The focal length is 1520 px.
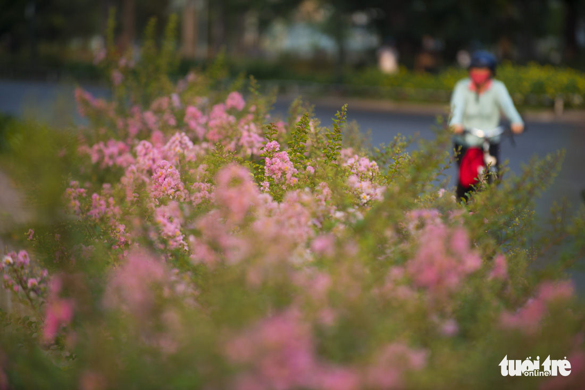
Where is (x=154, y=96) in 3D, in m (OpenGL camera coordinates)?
(-1.73, 1.24, -19.08)

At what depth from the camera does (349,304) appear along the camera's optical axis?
210 inches

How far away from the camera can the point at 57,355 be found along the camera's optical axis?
25.9 feet

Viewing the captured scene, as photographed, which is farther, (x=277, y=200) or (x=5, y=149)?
(x=5, y=149)

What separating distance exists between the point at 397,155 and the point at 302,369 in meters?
6.12

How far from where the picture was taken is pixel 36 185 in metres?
11.5

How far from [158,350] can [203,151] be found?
7.44 metres

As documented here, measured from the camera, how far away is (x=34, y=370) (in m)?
6.18

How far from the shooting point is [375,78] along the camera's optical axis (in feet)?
206

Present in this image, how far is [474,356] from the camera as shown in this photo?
5.63 m

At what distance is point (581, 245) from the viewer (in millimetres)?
7457

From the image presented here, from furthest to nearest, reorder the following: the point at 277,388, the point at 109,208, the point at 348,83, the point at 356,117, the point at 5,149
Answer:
the point at 348,83, the point at 356,117, the point at 5,149, the point at 109,208, the point at 277,388

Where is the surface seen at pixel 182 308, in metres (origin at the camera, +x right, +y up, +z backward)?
(-0.44, -0.46, -6.12)

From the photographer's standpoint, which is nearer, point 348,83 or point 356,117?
point 356,117

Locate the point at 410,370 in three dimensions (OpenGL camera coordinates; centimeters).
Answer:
(39, -58, -505)

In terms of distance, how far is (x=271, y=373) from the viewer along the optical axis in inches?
182

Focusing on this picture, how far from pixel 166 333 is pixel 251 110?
904 cm

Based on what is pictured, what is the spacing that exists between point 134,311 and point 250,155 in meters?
7.57

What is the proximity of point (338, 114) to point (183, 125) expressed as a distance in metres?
6.60

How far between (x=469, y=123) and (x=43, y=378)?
1024cm

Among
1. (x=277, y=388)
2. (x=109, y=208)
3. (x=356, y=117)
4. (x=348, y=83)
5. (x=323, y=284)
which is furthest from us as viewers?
(x=348, y=83)

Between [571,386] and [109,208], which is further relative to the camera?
[109,208]

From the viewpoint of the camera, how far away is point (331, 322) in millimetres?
5238
